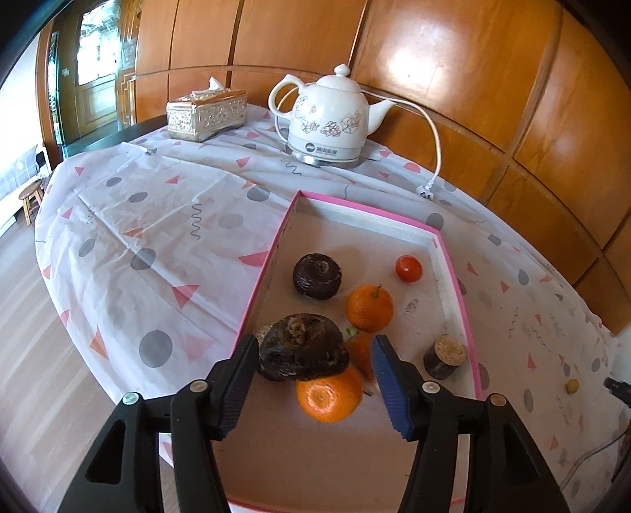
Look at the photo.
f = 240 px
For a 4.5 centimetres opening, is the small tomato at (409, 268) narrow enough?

yes

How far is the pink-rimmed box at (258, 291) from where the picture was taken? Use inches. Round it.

7 inches

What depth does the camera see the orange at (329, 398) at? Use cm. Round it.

13 centimetres

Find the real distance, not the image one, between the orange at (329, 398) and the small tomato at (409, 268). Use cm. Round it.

16 centimetres

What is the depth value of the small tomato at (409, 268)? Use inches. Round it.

9 inches

